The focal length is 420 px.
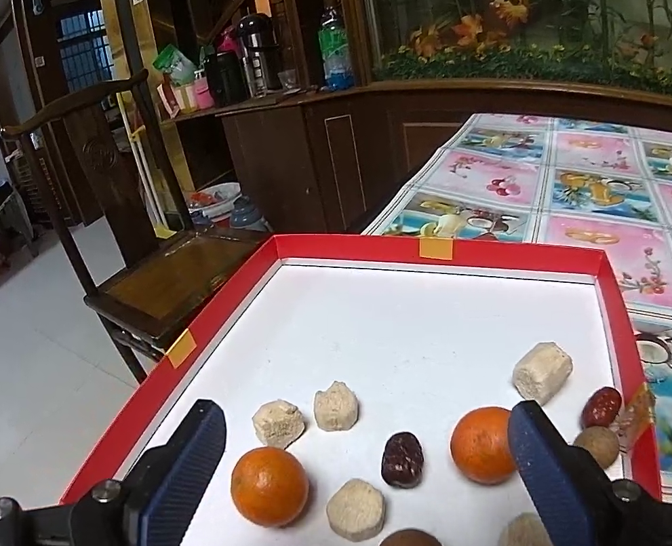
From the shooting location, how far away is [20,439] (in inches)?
47.06

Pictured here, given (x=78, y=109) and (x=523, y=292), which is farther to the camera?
(x=78, y=109)

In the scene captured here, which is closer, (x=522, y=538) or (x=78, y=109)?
(x=522, y=538)

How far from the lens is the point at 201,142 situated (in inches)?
80.25

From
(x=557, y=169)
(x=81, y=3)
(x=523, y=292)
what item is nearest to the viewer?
(x=523, y=292)

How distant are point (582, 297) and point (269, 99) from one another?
152.8 cm

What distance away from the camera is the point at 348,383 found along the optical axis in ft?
0.751

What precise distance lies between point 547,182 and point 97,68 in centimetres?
509.2

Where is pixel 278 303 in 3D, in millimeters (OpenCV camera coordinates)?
(-43, 22, 309)

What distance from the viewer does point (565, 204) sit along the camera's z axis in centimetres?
39.5

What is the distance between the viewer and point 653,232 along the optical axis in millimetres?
321

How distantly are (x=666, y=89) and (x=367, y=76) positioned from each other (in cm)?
108.7

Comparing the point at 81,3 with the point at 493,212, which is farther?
the point at 81,3

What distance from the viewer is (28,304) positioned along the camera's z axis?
7.069 ft

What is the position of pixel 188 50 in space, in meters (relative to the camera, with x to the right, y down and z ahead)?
(-0.774, -1.147, 1.849)

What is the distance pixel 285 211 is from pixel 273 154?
259mm

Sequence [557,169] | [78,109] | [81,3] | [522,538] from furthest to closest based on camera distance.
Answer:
[81,3] → [78,109] → [557,169] → [522,538]

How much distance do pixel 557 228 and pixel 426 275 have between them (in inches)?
6.34

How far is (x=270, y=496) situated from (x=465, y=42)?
1.478 m

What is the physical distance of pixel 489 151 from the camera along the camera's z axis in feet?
1.803

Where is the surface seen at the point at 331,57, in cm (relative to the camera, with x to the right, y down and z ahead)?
(-2.7, -80.1, 141.1)

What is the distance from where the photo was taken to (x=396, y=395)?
0.706 ft

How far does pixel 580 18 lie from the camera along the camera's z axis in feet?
3.350
